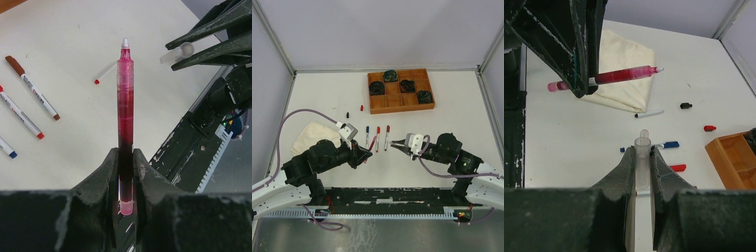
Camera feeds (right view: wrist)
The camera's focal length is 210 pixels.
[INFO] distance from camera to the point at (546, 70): 49 cm.
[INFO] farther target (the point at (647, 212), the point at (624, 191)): The point at (647, 212).
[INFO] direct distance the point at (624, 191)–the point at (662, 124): 43 cm.
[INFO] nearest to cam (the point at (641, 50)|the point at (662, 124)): The point at (662, 124).
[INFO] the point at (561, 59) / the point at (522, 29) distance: 4 cm.
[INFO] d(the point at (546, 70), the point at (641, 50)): 26 cm.
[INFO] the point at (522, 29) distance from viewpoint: 17 cm.
